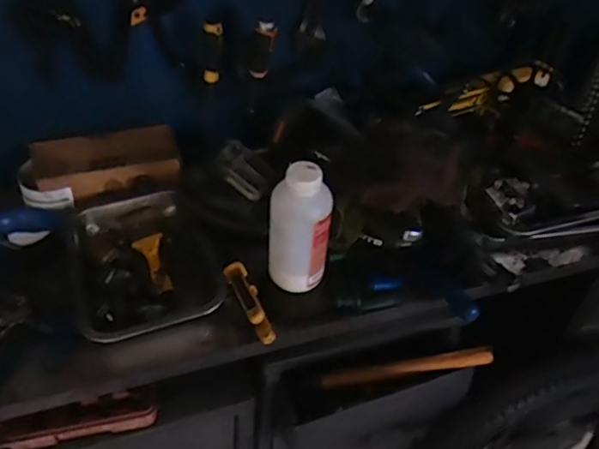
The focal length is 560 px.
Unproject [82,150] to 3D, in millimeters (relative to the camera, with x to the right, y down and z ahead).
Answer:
(-331, -114, 863)

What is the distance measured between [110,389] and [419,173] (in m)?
0.49

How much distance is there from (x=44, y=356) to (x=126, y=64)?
1.387 feet

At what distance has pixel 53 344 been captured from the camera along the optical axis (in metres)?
0.68

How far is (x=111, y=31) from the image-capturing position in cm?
78.8

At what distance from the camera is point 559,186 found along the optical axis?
90.5 cm

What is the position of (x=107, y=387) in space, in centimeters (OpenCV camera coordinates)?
(-22.9, 19.5, 67.3)

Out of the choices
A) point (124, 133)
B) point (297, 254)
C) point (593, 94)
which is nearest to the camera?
point (297, 254)

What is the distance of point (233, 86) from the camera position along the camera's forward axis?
88.8 cm

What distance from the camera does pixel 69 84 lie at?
2.689ft

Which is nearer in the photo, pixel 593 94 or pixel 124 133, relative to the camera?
pixel 124 133

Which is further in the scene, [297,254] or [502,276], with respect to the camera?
[502,276]

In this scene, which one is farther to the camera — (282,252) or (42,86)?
(42,86)

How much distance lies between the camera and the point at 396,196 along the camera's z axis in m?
0.77

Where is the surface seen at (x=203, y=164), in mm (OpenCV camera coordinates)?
(-153, -96, 904)

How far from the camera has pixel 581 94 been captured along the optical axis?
1004mm

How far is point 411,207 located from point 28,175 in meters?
0.56

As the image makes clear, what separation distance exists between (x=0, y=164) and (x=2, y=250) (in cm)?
13.8

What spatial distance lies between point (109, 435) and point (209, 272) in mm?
245

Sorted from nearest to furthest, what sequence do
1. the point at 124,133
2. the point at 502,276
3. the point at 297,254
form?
the point at 297,254 < the point at 502,276 < the point at 124,133

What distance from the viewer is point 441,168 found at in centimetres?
82.1

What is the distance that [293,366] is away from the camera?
81.4cm

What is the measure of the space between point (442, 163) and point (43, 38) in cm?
58.2
